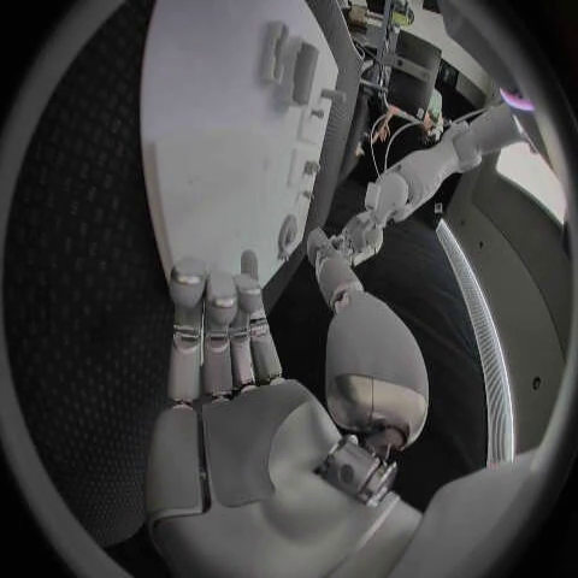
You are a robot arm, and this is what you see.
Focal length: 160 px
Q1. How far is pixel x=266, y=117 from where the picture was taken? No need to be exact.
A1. approximately 14cm

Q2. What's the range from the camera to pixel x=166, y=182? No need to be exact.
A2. approximately 9cm

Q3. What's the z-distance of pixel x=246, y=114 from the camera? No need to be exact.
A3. approximately 12cm

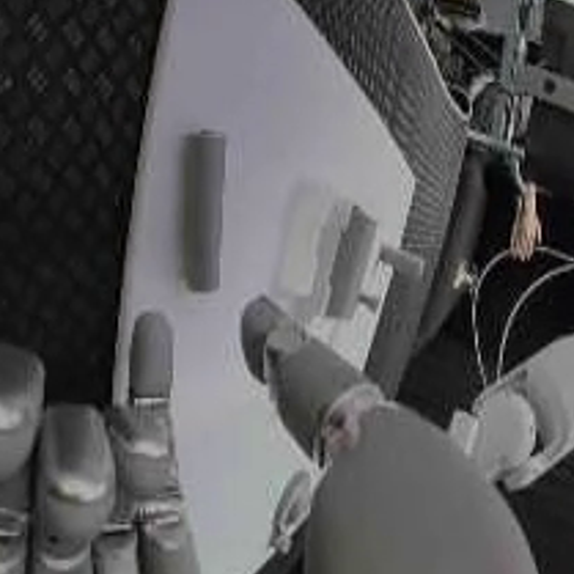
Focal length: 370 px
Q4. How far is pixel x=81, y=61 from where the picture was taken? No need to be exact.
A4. approximately 10cm

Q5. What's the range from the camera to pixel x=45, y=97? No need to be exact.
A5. approximately 9cm

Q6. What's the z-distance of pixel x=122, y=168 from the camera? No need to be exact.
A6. approximately 12cm

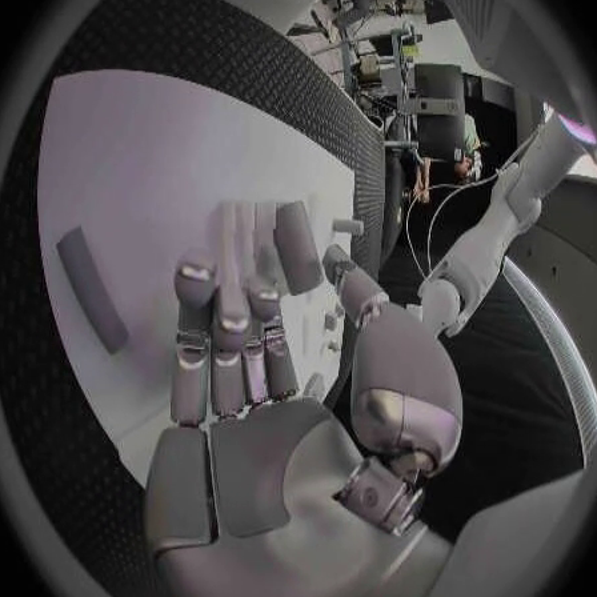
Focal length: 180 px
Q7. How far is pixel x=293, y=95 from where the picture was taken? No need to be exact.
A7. approximately 14cm

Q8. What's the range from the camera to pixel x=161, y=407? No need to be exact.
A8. approximately 10cm

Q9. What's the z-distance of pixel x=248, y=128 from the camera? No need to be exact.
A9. approximately 11cm

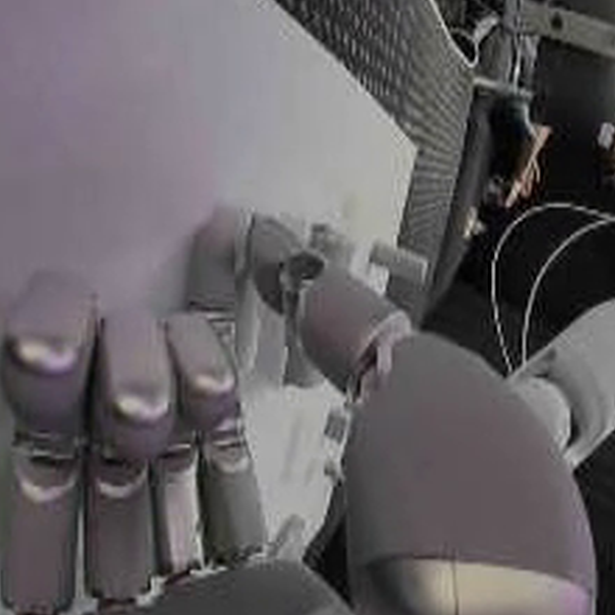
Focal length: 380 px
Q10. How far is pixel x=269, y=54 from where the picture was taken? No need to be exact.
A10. approximately 13cm

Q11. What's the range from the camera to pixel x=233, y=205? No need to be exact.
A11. approximately 14cm

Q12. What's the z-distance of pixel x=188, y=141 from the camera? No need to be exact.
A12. approximately 11cm

